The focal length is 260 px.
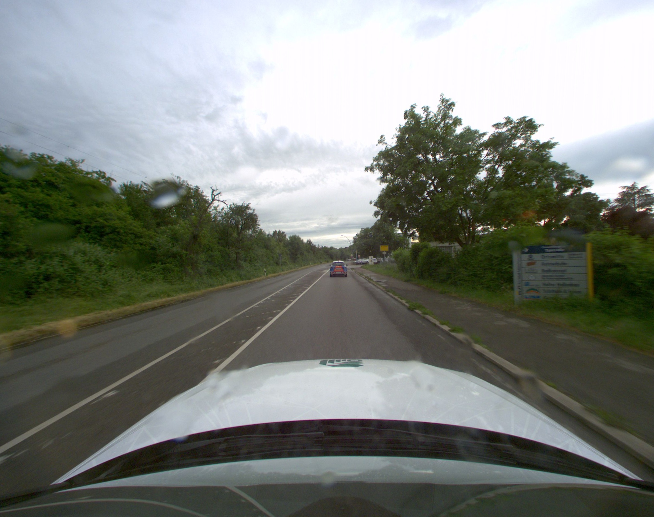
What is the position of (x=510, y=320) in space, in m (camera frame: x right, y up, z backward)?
(4.12, -1.38, -5.69)

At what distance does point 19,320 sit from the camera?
8.17 m

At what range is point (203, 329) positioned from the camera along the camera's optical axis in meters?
6.41

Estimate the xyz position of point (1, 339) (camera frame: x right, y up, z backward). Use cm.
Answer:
(-710, -175, -603)

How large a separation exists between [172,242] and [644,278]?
25815 mm

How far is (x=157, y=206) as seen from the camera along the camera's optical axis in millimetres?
24631

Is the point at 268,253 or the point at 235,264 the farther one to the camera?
the point at 268,253

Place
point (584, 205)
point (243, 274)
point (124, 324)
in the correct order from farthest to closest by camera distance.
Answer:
1. point (584, 205)
2. point (243, 274)
3. point (124, 324)

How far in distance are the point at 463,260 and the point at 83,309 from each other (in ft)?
51.3

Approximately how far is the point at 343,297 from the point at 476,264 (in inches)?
231

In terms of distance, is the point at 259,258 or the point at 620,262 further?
the point at 259,258

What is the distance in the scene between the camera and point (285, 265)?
187 feet

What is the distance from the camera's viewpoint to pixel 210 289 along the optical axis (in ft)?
52.1

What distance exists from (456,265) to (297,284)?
1005cm

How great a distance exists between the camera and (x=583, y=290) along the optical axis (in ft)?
19.8

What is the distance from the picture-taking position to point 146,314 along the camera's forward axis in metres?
9.51

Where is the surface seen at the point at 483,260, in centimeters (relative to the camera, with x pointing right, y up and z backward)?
(652, -8, -1061)

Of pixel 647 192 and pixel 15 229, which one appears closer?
pixel 15 229

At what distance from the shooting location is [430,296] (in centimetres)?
994

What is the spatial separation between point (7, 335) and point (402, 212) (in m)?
14.7

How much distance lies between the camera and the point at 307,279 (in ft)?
77.0

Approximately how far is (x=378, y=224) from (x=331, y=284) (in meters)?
39.0

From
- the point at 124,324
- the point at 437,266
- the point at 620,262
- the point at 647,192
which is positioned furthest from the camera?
the point at 647,192
